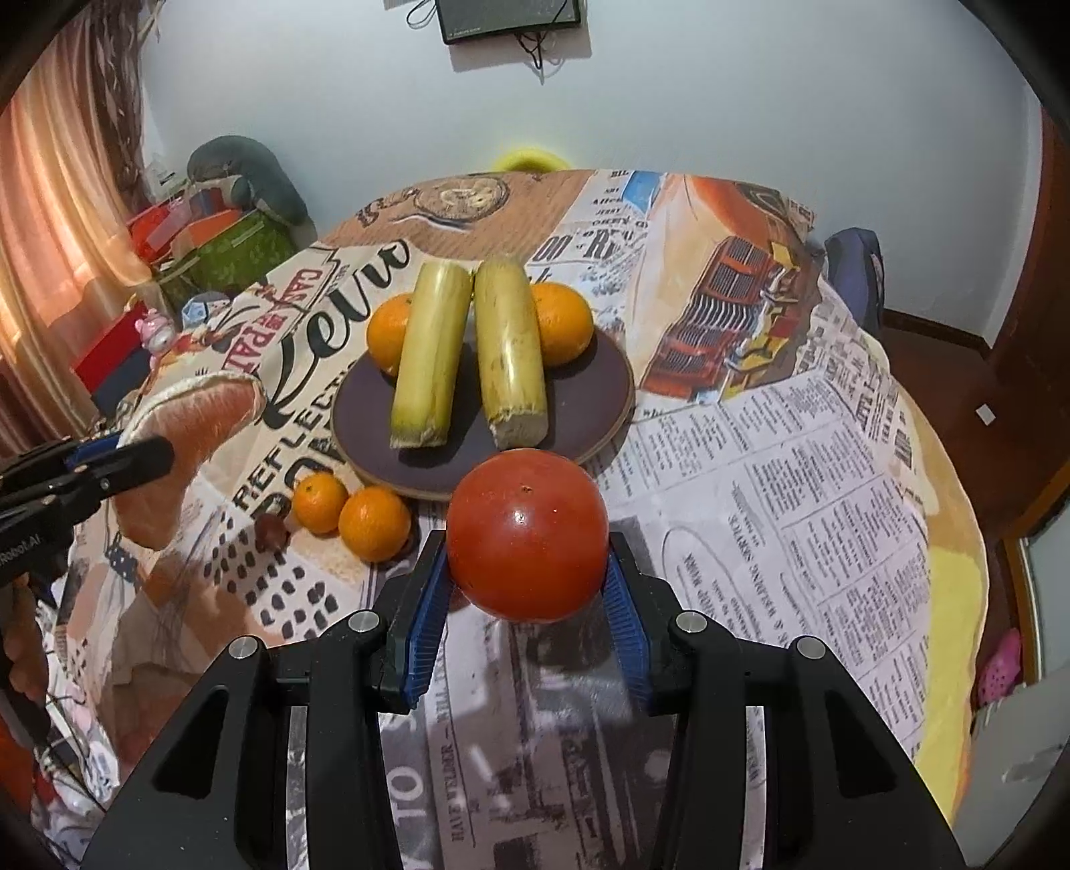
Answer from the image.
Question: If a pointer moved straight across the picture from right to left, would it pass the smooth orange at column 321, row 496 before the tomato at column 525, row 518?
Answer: no

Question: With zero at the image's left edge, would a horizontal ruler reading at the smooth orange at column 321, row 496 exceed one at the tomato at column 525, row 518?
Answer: no

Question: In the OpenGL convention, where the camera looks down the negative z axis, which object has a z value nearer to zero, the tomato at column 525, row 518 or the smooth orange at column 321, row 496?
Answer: the tomato

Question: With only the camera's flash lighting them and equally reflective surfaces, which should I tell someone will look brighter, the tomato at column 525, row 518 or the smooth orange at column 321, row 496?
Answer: the tomato

